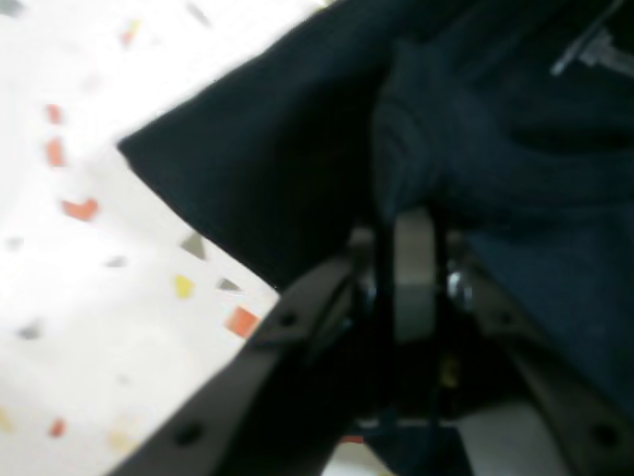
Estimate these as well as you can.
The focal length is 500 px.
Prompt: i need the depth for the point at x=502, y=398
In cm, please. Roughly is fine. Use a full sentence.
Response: The camera's distance to the point at x=502, y=398 comes out to 7cm.

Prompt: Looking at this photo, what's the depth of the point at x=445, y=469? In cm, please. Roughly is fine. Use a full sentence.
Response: Looking through the camera, the point at x=445, y=469 is about 16cm away.

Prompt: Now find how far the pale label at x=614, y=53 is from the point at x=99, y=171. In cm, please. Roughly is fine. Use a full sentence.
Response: The segment joining the point at x=99, y=171 and the pale label at x=614, y=53 has a length of 17cm.

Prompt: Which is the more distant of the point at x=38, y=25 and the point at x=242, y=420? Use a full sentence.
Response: Comparing the point at x=242, y=420 and the point at x=38, y=25, the more distant object is the point at x=38, y=25.

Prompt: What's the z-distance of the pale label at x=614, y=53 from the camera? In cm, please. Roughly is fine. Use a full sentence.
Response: The camera's distance to the pale label at x=614, y=53 comes out to 15cm.

